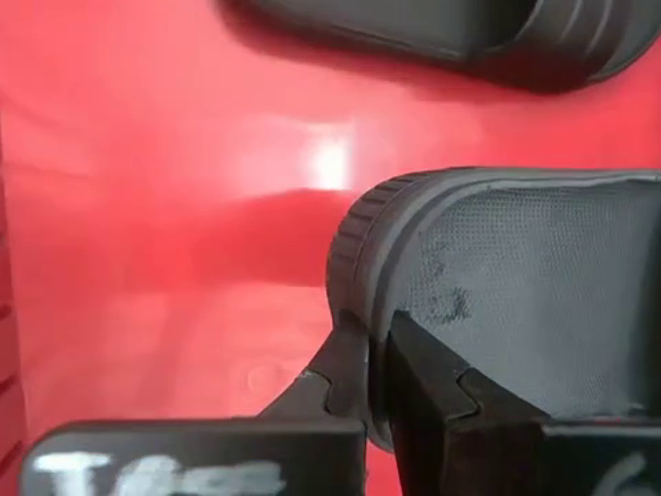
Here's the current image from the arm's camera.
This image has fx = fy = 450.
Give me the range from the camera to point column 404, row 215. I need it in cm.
approximately 10.1 centimetres

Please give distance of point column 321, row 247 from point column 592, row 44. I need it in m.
approximately 0.172 metres

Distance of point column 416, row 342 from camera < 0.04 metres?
no

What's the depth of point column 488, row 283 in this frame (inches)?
approximately 5.6 inches

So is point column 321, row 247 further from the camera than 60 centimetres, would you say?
no

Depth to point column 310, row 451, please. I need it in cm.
approximately 3.6 centimetres

